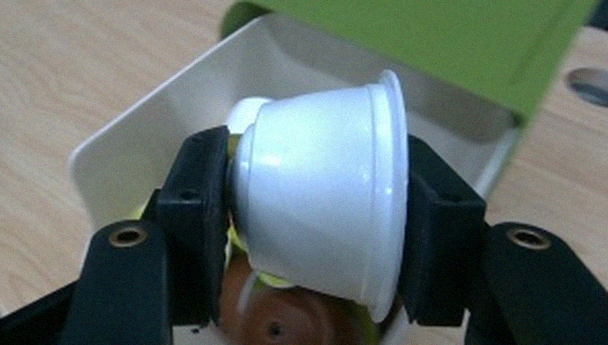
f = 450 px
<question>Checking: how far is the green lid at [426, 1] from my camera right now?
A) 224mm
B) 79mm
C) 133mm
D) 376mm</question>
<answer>A</answer>
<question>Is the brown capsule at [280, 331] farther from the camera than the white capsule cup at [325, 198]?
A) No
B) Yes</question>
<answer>B</answer>
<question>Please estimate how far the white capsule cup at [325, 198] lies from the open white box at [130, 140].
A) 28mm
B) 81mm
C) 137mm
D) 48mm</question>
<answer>C</answer>
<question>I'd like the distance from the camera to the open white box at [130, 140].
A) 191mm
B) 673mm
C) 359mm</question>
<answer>A</answer>
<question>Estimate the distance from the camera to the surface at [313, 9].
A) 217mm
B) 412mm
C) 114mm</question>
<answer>A</answer>
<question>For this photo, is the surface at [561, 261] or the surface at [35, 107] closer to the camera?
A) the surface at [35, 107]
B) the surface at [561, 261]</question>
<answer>B</answer>
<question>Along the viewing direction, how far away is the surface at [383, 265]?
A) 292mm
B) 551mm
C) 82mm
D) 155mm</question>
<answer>C</answer>
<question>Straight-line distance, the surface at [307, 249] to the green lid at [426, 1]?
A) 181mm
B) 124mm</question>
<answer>A</answer>
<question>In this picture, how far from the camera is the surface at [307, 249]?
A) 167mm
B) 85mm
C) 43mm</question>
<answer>B</answer>
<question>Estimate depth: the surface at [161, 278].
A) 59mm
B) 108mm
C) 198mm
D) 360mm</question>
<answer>A</answer>
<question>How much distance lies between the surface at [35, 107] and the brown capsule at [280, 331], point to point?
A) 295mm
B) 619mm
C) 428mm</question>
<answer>A</answer>
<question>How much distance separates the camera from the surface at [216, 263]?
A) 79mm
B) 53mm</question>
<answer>A</answer>
